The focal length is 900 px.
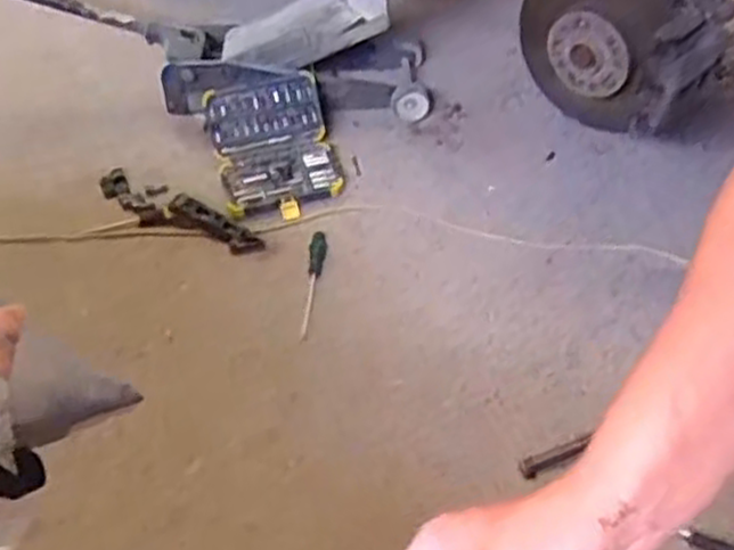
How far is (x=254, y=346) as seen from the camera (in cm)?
162.3

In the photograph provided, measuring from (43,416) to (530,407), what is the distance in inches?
34.30

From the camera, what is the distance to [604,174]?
1.916 meters

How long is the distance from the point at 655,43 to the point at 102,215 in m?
1.131

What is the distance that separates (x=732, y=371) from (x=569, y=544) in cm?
10.6

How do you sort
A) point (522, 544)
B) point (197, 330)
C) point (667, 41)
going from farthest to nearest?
1. point (197, 330)
2. point (667, 41)
3. point (522, 544)

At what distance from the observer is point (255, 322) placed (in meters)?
1.659

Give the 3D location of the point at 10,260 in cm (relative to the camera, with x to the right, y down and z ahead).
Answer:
(-72.3, -3.0, 178.0)

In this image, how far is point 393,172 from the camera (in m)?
1.920

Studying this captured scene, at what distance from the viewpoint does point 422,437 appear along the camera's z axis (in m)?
1.486

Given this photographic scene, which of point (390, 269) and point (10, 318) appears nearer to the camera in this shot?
point (10, 318)

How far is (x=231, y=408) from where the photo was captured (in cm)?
154.1

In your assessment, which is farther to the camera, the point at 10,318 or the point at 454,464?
the point at 454,464

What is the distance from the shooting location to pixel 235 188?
6.240 ft

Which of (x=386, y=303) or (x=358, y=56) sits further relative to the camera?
(x=358, y=56)

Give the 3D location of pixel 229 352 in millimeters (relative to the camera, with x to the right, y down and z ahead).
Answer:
(-249, 140, 1610)

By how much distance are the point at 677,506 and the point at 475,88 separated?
1774 millimetres

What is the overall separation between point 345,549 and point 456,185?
2.778ft

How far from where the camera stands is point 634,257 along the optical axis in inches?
67.37

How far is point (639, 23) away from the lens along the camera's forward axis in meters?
1.490

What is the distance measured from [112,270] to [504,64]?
104.0 cm

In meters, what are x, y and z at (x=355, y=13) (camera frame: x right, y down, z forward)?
(-0.026, -0.549, 1.884)

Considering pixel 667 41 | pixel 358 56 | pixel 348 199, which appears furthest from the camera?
pixel 358 56
